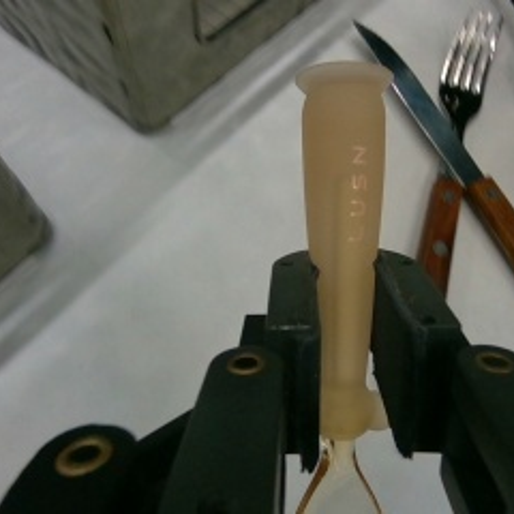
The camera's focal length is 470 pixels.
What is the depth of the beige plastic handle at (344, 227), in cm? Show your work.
Physical span ≈ 7.1 cm
Edge pixels: (344, 63), (344, 437)
Span in pixels = 437 − 63 = 374 px
Depth = focal length × physical span ÷ span in pixels = 470 × 7.1 ÷ 374 = 8.9 cm
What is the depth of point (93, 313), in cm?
17.7
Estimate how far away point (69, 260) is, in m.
0.18
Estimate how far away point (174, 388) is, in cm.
17.0
